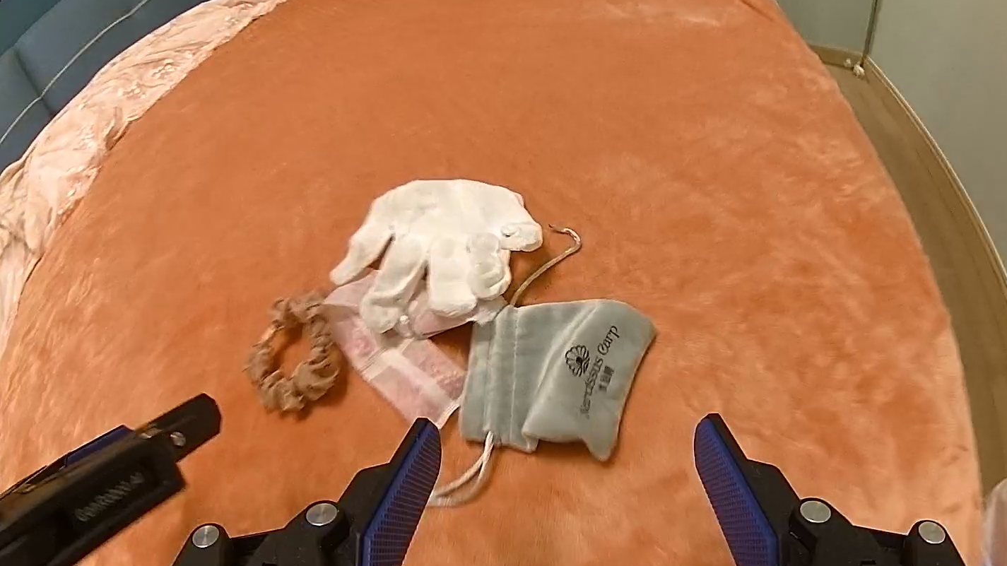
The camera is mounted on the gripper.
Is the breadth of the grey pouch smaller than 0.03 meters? nope
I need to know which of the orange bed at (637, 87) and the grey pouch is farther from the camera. the orange bed
